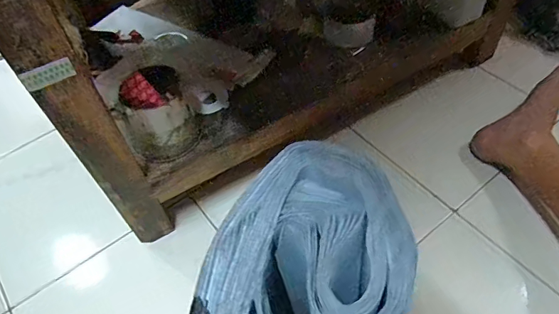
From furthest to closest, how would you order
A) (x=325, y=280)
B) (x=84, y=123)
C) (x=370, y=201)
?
(x=84, y=123) → (x=370, y=201) → (x=325, y=280)

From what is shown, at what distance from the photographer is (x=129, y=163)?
52.1 centimetres

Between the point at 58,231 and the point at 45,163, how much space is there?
142mm

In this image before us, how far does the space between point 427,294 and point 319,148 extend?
0.364 metres

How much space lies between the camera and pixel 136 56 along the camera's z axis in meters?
0.716

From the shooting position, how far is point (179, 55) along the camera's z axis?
712mm

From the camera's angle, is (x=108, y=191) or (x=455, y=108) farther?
(x=455, y=108)

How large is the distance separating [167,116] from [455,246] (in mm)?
443

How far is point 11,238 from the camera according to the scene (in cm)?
74.5

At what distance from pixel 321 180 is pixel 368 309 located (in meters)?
0.096

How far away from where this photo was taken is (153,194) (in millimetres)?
571

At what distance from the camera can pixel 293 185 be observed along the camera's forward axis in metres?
0.313

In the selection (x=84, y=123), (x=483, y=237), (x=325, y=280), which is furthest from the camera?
(x=483, y=237)

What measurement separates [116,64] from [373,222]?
0.558m

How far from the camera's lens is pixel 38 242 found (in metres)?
0.773

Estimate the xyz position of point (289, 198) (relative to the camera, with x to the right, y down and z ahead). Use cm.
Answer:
(0.7, 3.0, 30.7)

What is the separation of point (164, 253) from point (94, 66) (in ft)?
1.046

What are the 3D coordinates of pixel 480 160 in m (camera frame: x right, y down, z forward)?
(0.328, 0.006, 0.705)

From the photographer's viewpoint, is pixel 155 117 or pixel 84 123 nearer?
pixel 84 123

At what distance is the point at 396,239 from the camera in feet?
0.909

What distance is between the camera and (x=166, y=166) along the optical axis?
0.576 meters

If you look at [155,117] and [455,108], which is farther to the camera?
[455,108]

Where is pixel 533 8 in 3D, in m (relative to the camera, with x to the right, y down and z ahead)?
(0.502, -0.295, 0.855)
